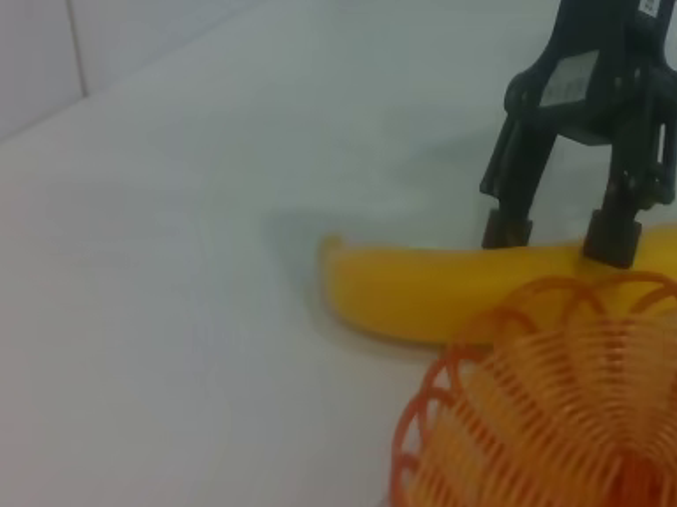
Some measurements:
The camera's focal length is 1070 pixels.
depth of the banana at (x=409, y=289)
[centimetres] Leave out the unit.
42.2
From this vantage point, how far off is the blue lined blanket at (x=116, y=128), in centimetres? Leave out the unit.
Blue lined blanket not visible.
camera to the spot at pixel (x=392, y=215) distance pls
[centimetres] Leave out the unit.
53.2
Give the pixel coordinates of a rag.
Not in frame.
